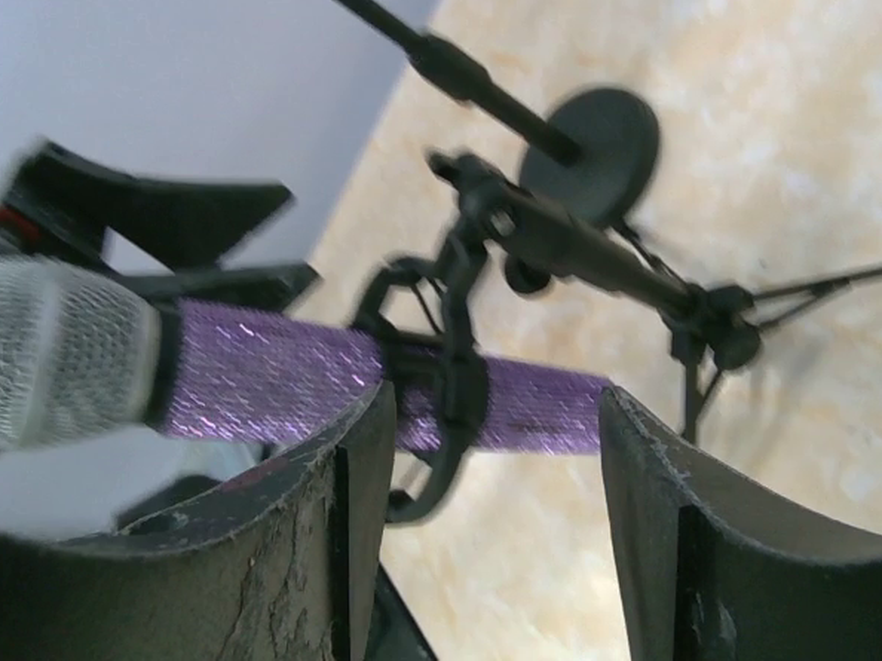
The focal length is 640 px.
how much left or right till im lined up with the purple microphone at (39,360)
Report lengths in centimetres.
left: 11 cm
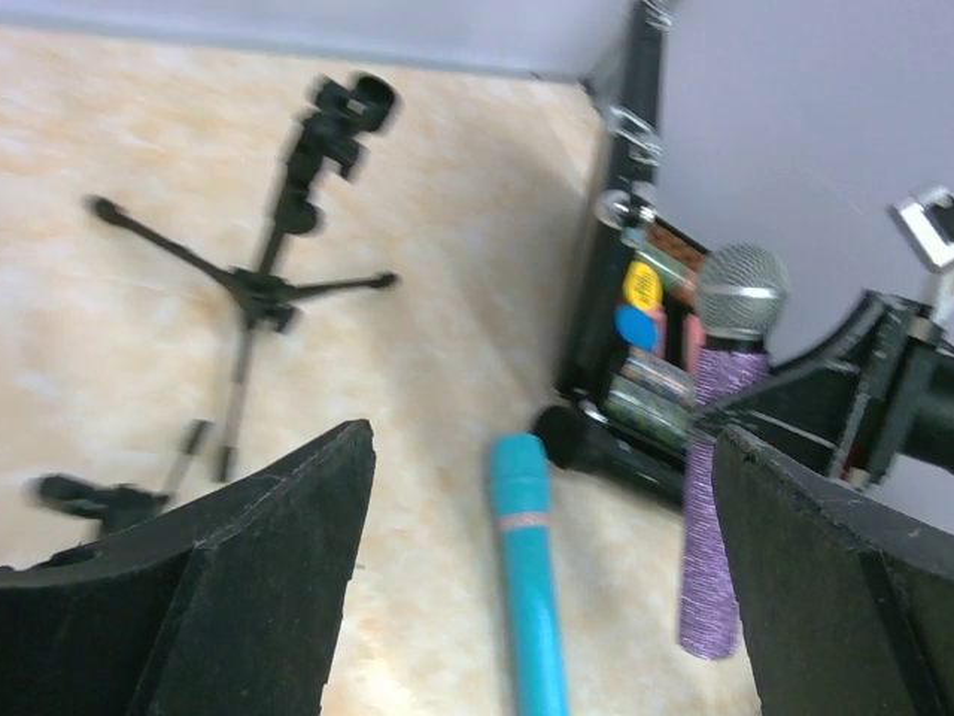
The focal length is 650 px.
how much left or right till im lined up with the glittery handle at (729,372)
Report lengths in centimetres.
right: 10 cm
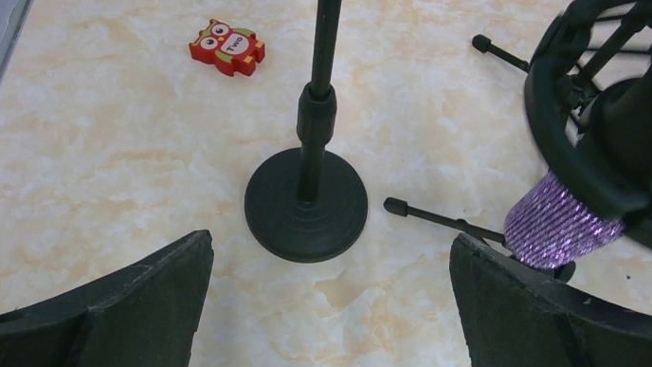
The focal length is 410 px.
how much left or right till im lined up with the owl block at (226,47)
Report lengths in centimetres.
left: 11 cm
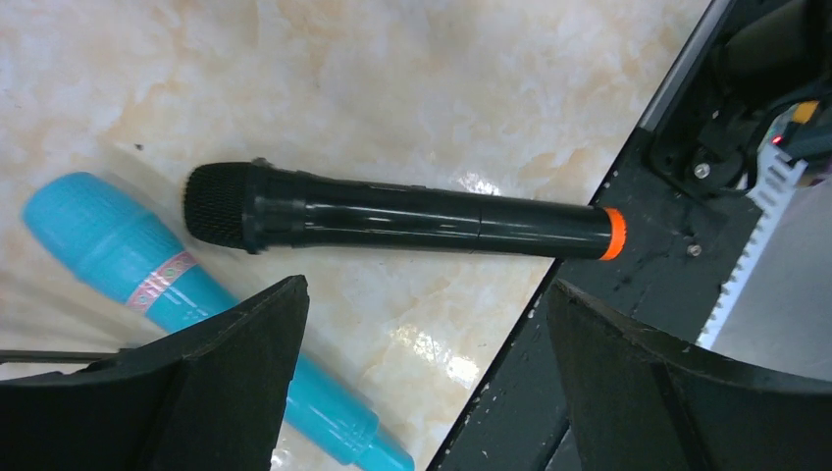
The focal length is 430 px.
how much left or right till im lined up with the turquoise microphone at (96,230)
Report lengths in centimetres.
left: 15 cm
